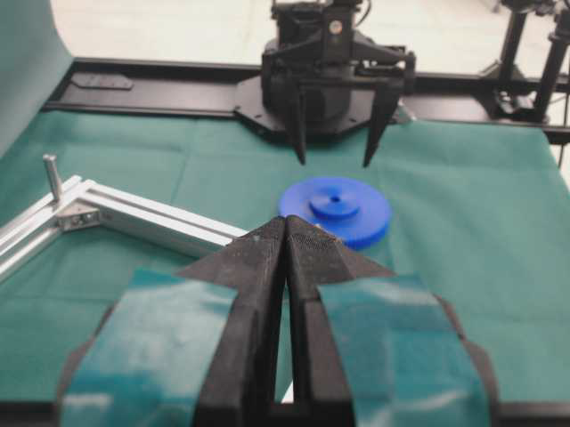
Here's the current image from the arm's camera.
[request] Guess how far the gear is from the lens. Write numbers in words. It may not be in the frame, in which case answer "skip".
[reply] five hundred fifty-nine millimetres
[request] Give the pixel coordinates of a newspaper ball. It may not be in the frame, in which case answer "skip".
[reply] skip
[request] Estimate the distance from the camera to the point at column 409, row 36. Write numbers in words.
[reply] two thousand seven hundred forty-one millimetres
